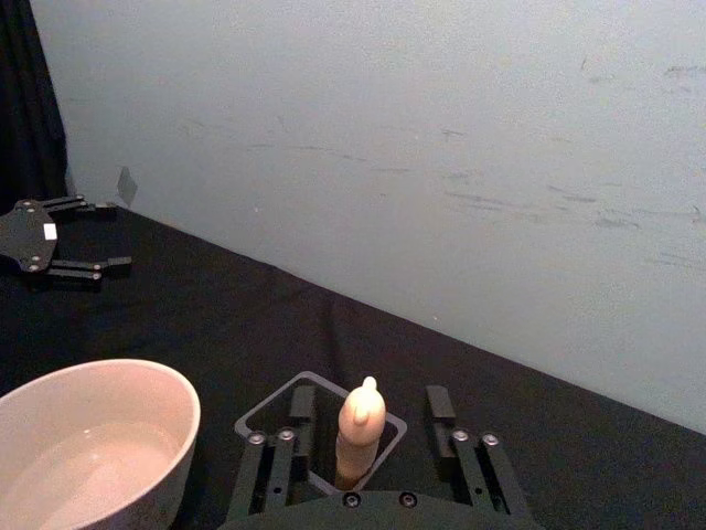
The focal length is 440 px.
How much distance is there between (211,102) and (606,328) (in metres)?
0.553

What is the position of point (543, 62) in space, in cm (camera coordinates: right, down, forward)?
(16.1, -17.0, 36.0)

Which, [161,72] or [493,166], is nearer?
[493,166]

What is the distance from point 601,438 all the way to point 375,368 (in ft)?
0.668

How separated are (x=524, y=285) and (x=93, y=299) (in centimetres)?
48.8

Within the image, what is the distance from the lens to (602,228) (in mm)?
375

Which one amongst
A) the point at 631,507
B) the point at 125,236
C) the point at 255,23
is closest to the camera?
the point at 631,507

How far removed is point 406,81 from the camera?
43.3 cm

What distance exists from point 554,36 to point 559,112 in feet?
0.194

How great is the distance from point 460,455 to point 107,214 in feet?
1.305

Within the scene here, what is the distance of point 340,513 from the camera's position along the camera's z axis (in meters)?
0.095

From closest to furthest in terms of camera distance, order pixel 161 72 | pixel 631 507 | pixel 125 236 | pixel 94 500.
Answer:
pixel 94 500 → pixel 631 507 → pixel 161 72 → pixel 125 236

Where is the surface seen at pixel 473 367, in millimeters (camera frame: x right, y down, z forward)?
(125, 103, 440)

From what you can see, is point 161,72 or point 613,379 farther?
point 161,72

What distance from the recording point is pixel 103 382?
306mm

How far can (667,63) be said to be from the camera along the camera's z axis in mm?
315

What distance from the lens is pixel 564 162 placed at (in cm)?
37.5

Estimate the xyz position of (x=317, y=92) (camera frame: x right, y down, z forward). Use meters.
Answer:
(-0.038, -0.199, 0.497)

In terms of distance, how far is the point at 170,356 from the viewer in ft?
1.403

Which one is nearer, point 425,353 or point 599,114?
point 599,114

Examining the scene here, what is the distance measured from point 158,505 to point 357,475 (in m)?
0.132

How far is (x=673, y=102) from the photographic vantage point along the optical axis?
1.053ft

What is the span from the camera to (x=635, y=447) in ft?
1.164
